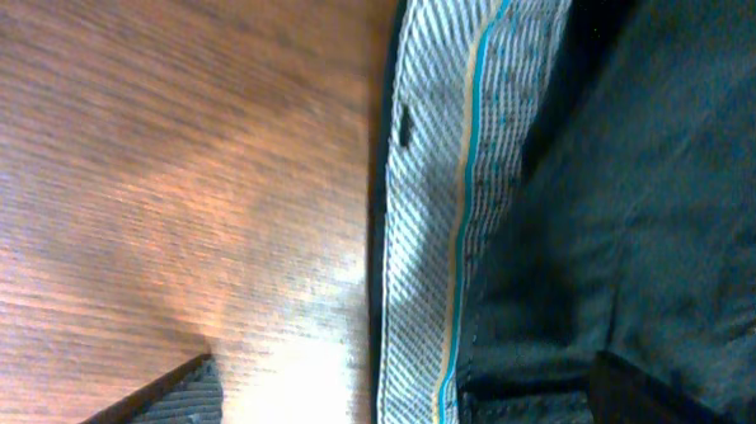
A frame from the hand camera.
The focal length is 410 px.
<question>Say how the jaws should travel, in their own frame, to arrive at the black cloth located at (648, 191). Roughly is fine. Say it as you would aloud.</question>
<answer>Right: seventy-two millimetres, up: twenty-nine millimetres, forward: forty-four millimetres.</answer>
